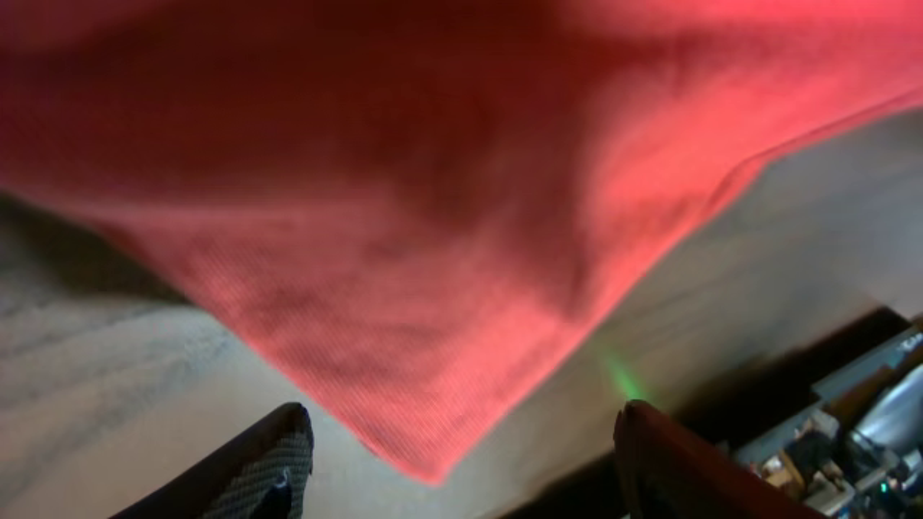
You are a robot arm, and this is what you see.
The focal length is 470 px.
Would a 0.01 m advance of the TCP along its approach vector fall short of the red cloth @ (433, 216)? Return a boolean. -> true
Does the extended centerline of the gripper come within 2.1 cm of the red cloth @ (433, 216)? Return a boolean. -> false
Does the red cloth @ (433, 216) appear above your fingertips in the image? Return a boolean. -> true
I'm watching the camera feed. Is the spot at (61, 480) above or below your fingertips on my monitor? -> below
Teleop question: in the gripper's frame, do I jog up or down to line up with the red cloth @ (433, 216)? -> up
